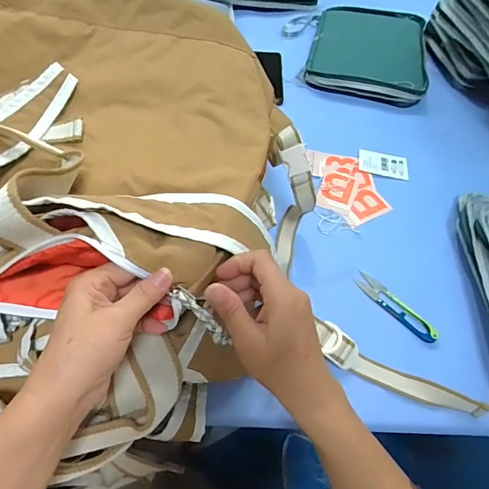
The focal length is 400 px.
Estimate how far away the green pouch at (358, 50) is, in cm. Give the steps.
Edges: (303, 76), (428, 76)
Real size ≈ 26.5 cm
Size in pixels = 428 - 303 = 125 px
Depth = focal length × real size / size in pixels = 400 × 26.5 / 125 = 84.8 cm
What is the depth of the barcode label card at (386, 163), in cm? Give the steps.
Edges: (358, 159), (408, 170)
Real size ≈ 8.5 cm
Size in pixels = √((408 - 358)² + (170 - 159)²) = 51 px
Depth = focal length × real size / size in pixels = 400 × 8.5 / 51 = 66.7 cm
